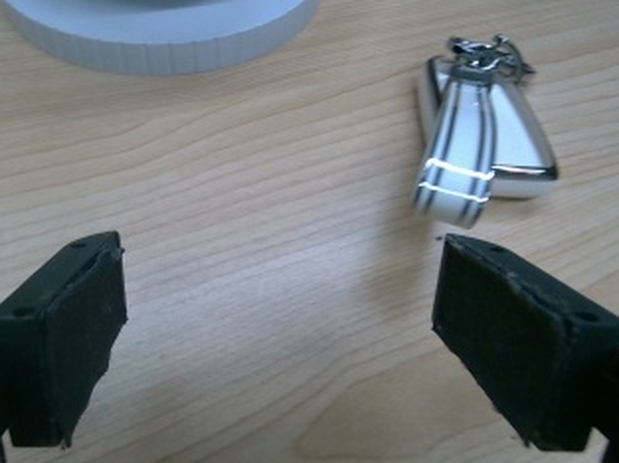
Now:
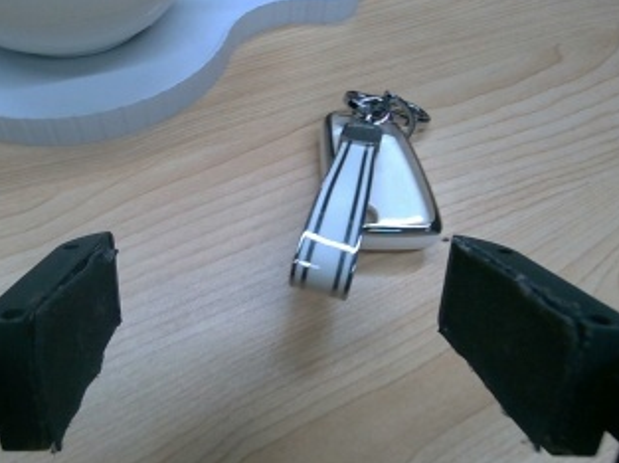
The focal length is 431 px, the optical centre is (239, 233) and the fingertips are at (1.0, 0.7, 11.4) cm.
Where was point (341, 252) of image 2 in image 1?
[471, 178]
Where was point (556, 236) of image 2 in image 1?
out of view
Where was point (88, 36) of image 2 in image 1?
out of view
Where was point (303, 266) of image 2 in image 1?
[430, 189]
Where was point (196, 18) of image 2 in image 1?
out of view
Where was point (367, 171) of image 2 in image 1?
[487, 111]
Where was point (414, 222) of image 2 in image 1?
[530, 167]
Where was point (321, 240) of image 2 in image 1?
[448, 167]
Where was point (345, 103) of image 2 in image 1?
[448, 49]
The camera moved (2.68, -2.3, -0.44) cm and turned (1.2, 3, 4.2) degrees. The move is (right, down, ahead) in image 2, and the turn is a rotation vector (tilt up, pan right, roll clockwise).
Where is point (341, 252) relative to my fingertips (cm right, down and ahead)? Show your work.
In image 1: (471, 178)
Lens distortion: small
Corrected for the turn = (471, 178) rotated by (-1.2, -3, -4.2) degrees = (438, 173)
Disparity in x = 438 - 341 = 97 px
Pixels from centre = 438 - 239 = 199 px
Depth = (focal length × move right - pixels from centre × move ahead) / disparity = (431 × 2.68 - 199 × (-0.44)) / 97 = (1155.08 - (-87.56)) / 97 = 1242.64 / 97 = 12.8 cm
Right of the camera = (x - centre x) × depth / focal length = (341 - 239) × 12.8 / 431 = 3.0 cm
Down from the camera = (y - centre y) × depth / focal length = (252 - 233) × 12.8 / 431 = 0.6 cm
Offset = (right, down, depth) - fingertips = (3.0, 0.6, 12.8) - (1.0, 0.7, 11.4) = (2.0, -0.1, 1.4) cm
Between the fingers? no
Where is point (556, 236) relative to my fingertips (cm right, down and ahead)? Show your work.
In image 1: out of view, so can't triangulate
Depth ≈ 17.5 cm
Right of the camera = (x - centre x) × depth / focal length = (556 - 239) × 17.5 / 431 = 12.9 cm
Down from the camera = (y - centre y) × depth / focal length = (236 - 233) × 17.5 / 431 = 0.1 cm
Offset = (right, down, depth) - fingertips = (12.9, 0.1, 17.5) - (1.0, 0.7, 11.4) = (11.9, -0.6, 6.1) cm
Between the fingers? no
